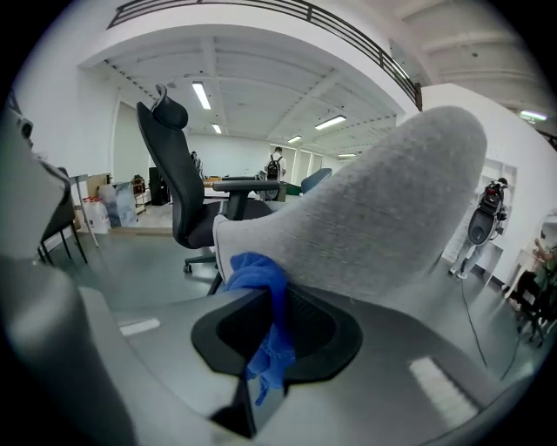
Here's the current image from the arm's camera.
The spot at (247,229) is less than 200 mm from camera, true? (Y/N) Y.
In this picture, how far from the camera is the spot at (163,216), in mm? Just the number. 2268
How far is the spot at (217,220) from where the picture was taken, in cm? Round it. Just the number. 20
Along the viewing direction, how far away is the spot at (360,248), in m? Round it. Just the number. 0.08
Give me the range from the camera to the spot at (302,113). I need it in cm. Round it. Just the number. 305
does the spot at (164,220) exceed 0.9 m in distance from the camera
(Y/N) Y.
